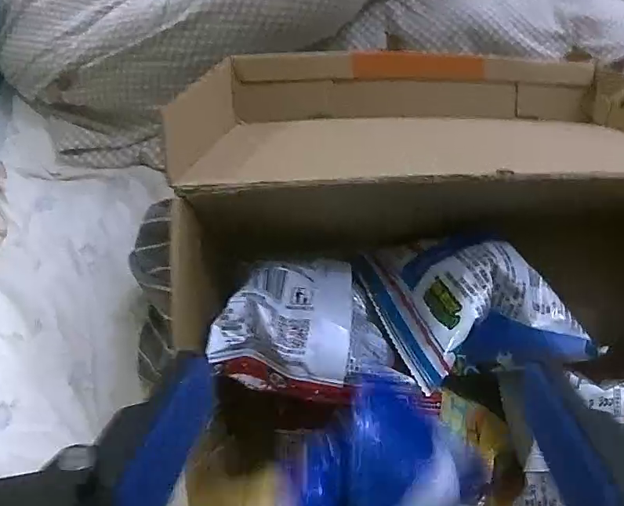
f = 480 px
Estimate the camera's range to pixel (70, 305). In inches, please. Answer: 12.8 inches
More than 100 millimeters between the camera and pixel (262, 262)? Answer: Yes
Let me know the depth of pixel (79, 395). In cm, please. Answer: 28.7 centimeters
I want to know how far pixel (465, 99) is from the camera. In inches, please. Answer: 13.0 inches
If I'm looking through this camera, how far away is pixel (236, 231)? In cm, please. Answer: 20.7 centimeters
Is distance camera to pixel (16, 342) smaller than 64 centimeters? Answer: Yes
